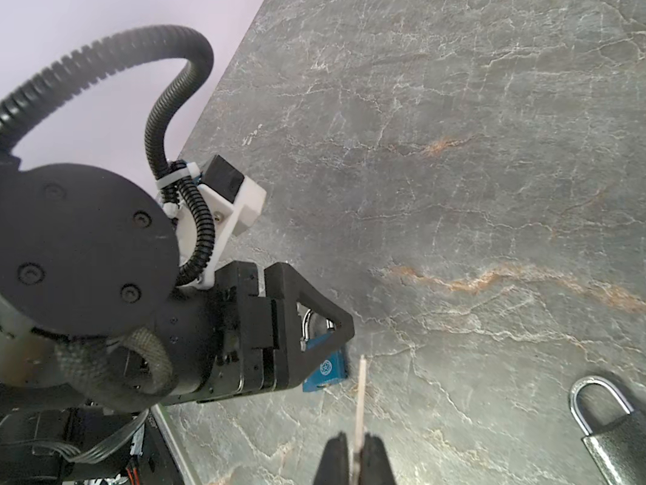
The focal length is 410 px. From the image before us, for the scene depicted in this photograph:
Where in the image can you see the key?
[359,402]

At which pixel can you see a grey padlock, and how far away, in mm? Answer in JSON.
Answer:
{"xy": [635, 454], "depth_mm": 185}

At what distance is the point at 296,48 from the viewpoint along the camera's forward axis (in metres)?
0.511

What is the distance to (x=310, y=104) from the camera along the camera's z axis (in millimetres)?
454

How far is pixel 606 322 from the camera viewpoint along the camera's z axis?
217mm

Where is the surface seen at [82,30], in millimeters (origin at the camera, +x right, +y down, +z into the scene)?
(-312, -260, 548)

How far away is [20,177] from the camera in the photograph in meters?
0.134

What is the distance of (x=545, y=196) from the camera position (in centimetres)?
25.8

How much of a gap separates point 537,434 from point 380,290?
138 mm

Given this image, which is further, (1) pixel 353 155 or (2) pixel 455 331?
(1) pixel 353 155

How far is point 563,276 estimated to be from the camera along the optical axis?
23.7cm

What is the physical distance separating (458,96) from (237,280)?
22.9 cm

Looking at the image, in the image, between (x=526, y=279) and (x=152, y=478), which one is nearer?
(x=526, y=279)

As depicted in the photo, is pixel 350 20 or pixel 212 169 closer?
pixel 212 169

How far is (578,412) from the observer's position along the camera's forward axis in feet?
0.679

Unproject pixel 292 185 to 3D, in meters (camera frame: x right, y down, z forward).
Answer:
(-0.030, -0.057, 0.431)

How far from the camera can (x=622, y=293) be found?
0.215 m

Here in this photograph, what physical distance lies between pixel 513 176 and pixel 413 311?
114 millimetres

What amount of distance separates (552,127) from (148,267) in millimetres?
262
